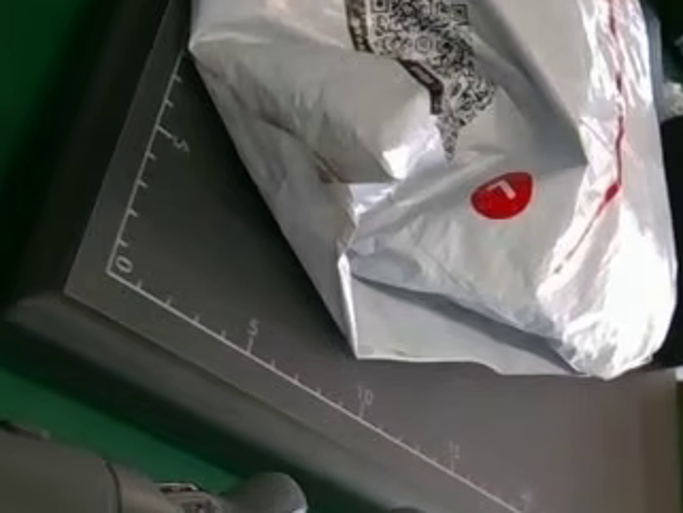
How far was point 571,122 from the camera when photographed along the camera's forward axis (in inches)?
10.66

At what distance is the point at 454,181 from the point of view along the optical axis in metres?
0.279

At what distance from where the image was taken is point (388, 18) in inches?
11.07

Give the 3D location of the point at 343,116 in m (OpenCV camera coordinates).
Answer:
(0.001, -0.036, 0.240)

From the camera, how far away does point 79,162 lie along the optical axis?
246 millimetres

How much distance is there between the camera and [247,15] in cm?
27.0

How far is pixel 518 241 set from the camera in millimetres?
280

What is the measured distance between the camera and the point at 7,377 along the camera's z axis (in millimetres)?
243

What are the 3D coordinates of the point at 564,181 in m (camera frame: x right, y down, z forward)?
(0.068, -0.022, 0.275)

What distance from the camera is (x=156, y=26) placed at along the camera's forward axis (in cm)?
27.1

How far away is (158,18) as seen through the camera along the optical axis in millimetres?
273
